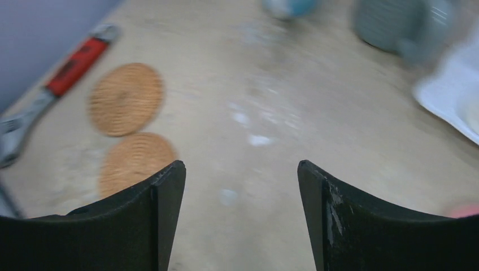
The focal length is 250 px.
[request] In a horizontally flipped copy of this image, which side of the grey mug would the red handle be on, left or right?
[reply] Right
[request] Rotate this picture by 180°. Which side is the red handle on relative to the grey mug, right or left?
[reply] Right
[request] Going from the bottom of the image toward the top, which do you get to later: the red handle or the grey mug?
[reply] The grey mug
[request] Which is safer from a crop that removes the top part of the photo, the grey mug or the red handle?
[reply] The red handle
